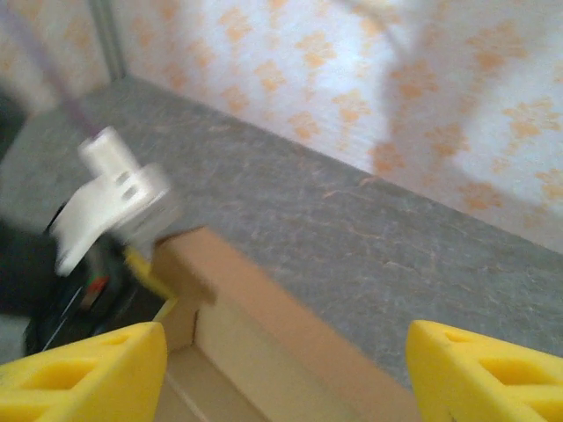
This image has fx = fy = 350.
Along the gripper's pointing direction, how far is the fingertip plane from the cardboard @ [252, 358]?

0.124 m

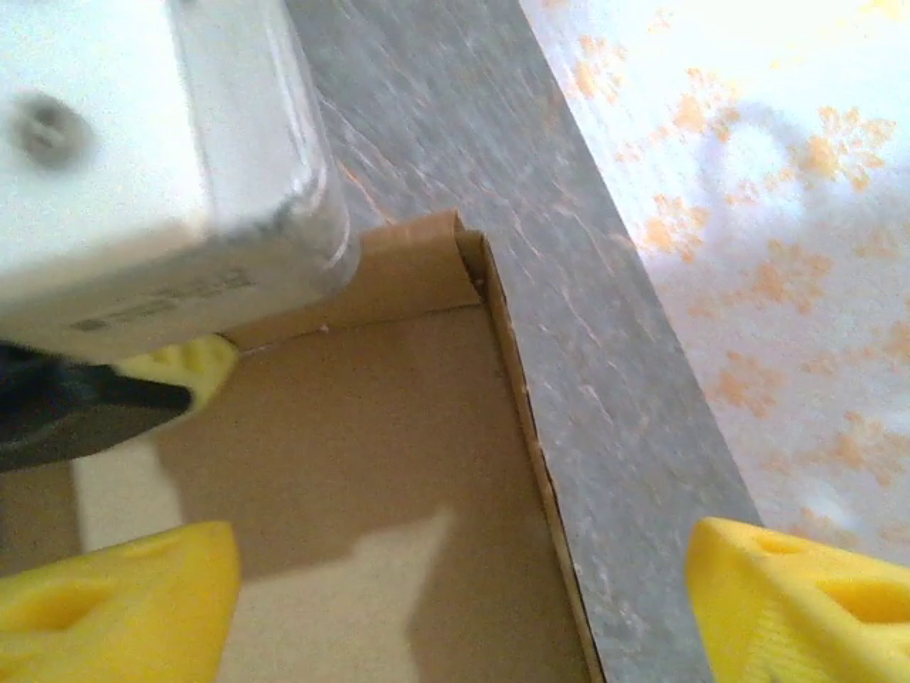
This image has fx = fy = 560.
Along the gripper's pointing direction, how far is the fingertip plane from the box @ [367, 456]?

0.065 m

